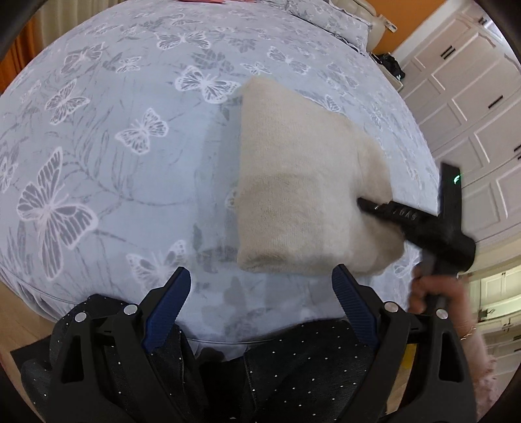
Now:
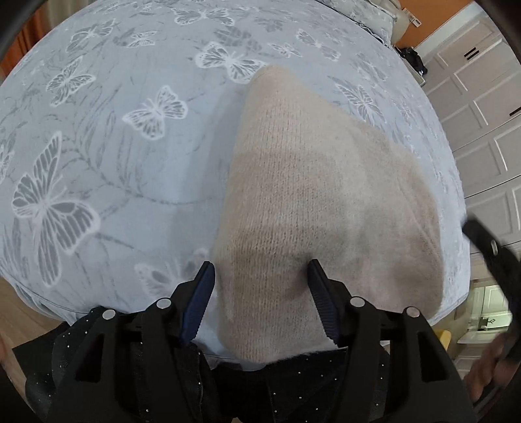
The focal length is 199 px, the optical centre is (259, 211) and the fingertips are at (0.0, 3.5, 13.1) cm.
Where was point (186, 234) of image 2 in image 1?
[169, 229]
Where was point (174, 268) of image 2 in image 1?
[158, 257]
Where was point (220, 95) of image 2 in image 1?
[196, 115]
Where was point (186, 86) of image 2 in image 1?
[167, 108]
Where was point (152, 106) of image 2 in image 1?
[139, 126]
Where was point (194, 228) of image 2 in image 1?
[175, 224]
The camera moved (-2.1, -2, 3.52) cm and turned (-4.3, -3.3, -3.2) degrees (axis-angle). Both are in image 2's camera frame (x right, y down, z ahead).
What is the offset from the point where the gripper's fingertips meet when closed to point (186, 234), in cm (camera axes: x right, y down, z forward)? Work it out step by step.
Same point in image 1: (169, 229)
Lens distortion: small
With the camera's turn undone = (169, 229) rotated by (4.3, 3.3, 3.2) degrees = (182, 209)
Parallax in y = 209 − 234 = -25 px
Pixels from centre = 209 − 211 = -2 px
Depth = (focal length × move down − pixels from centre × move ahead) ÷ parallax = (199 × (-2) − (-2) × 3.52) ÷ (-25) = (-398 − (-7.04)) ÷ (-25) = -390.96 ÷ (-25) = 15.6 cm
Right of the camera ≈ -6.0 cm
Down from the camera ≈ 2.0 cm
Offset = (right, down, depth) − fingertips = (-6.0, 2.0, 15.6) − (0.0, 3.5, 13.1) = (-6.0, -1.5, 2.5) cm
Is that point where the fingertips would close? no
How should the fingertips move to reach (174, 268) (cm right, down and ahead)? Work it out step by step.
Same point in image 1: (158, 257)
Lens distortion: significant, but it mostly cancels in the depth
With the camera's turn undone = (158, 257) rotated by (4.3, 3.3, 3.2) degrees = (171, 235)
Parallax in y = 235 − 268 = -33 px
Pixels from centre = 235 − 211 = 24 px
Depth = (focal length × move down − pixels from centre × move ahead) ÷ parallax = (199 × (-2) − 24 × 3.52) ÷ (-33) = (-398 − 84.48) ÷ (-33) = -482.48 ÷ (-33) = 14.6 cm
Right of the camera ≈ -7.0 cm
Down from the camera ≈ 4.7 cm
Offset = (right, down, depth) − fingertips = (-7.0, 4.7, 14.6) − (0.0, 3.5, 13.1) = (-7.0, 1.2, 1.5) cm
Is that point where the fingertips would close? no
